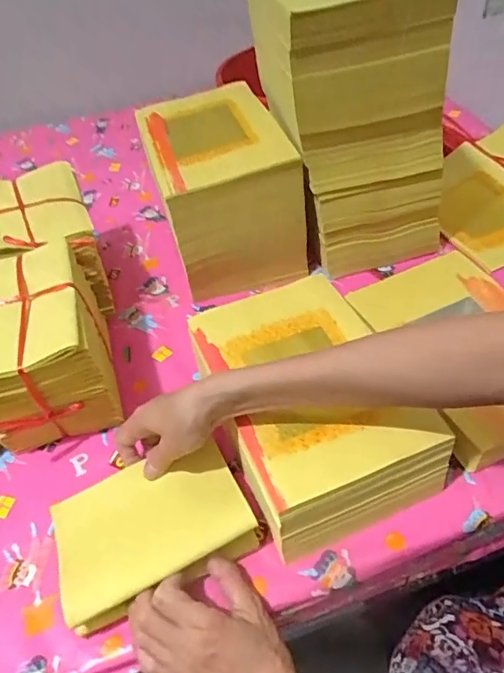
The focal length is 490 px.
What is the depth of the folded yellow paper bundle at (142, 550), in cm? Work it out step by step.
Edge pixels: (59, 591), (244, 495)
Physical size ≈ 18.2 cm
Apparent size = sqrt((244 - 59)^2 + (591 - 495)^2) = 208 px
Depth = focal length * physical size / apparent size = 490 * 18.2 / 208 = 42.9 cm
